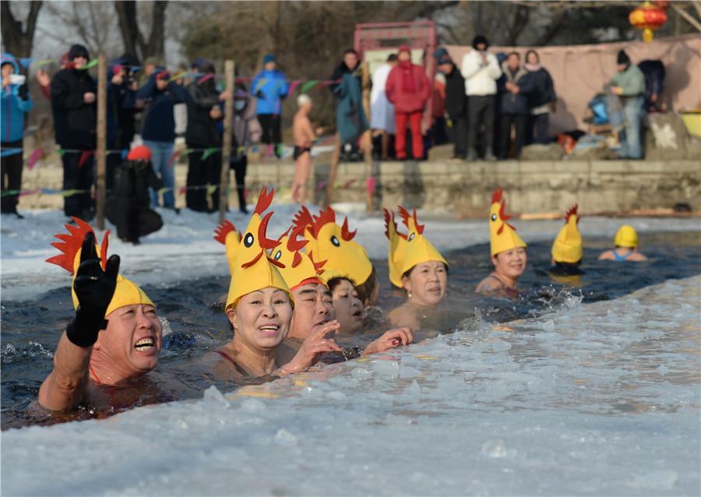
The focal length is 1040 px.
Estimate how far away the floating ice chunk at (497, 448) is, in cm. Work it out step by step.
Edge pixels: (481, 451), (517, 451)
Real span ~ 12.4 cm
Span in the image = 517 - 481 = 36 px
Distance = focal length * real span / span in the image = 1040 * 12.4 / 36 = 358.2 cm
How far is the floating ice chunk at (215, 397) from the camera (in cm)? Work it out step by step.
Edge pixels: (202, 400), (228, 400)
Real span ~ 10.7 cm
Span in the image = 228 - 202 = 26 px
Distance = focal length * real span / span in the image = 1040 * 10.7 / 26 = 428.0 cm
